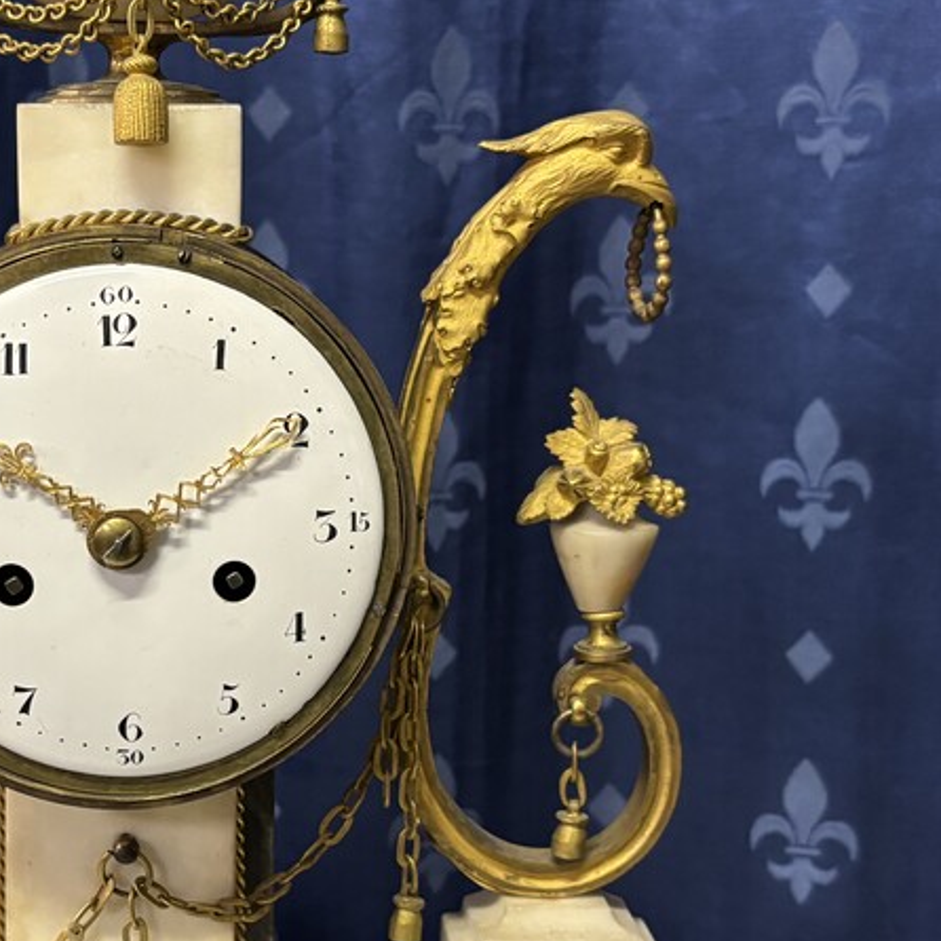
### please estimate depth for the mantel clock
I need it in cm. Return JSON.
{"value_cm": 61.3}

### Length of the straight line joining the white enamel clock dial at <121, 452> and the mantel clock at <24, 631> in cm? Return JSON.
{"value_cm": 5.0}

